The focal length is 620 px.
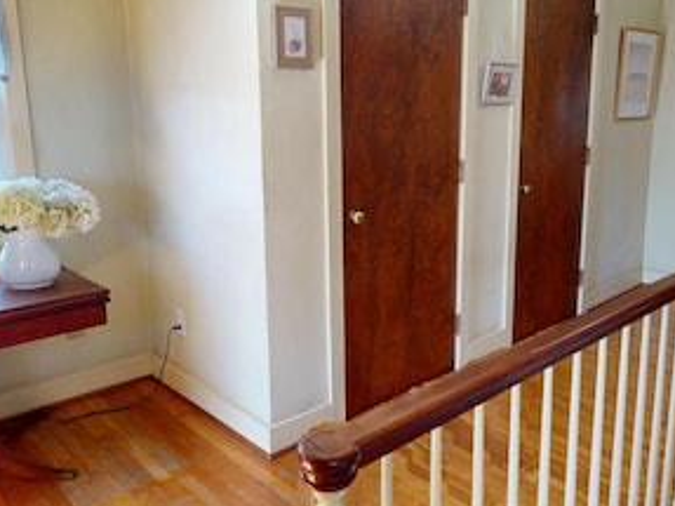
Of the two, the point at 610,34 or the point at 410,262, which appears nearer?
the point at 410,262

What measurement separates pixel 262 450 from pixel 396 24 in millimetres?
1748

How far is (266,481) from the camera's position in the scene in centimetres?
230

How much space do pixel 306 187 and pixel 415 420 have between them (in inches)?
56.9

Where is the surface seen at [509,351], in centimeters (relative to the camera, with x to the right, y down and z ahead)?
(34, 19, 117)

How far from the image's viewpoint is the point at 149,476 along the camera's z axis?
2.38 m

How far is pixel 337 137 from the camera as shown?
232 centimetres

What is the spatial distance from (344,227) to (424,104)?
64 cm

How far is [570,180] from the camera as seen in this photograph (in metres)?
3.41

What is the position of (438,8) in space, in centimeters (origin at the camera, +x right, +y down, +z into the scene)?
(44, -103, 251)

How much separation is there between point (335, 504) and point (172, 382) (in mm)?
2232

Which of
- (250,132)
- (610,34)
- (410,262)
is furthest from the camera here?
(610,34)

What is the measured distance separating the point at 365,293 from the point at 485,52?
1244 mm

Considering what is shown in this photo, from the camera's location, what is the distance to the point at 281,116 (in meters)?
2.17

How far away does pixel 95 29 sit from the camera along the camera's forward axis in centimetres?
272

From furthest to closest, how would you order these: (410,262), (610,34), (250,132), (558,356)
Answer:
(610,34), (410,262), (250,132), (558,356)

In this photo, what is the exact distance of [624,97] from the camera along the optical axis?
3624 mm

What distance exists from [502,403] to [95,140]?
216cm

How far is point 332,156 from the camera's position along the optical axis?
2.32 meters

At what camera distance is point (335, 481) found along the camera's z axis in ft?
2.82

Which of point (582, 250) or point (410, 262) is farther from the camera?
point (582, 250)

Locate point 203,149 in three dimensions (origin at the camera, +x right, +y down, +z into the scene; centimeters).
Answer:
(-51, -41, 247)

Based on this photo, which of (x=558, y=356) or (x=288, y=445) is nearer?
(x=558, y=356)
